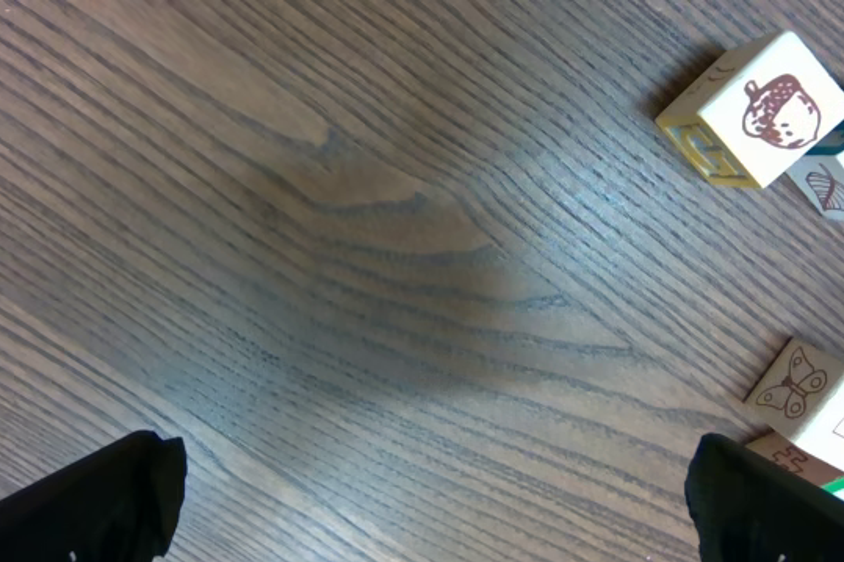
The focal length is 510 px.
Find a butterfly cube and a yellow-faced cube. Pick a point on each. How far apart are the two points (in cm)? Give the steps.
Butterfly cube: at (838, 412), depth ~ 15.8 cm
Yellow-faced cube: at (764, 104), depth ~ 13.8 cm
Gap in the image plane ~ 9.7 cm
Depth gap = 15.8 - 13.8 = 2.0 cm
Straight-line distance = sqrt(gap in the image plane**2 + depth gap**2) = sqrt(9.7**2 + 2.0**2) = 9.9 cm
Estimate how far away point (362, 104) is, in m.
0.170
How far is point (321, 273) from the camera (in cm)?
18.3
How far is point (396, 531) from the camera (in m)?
0.207
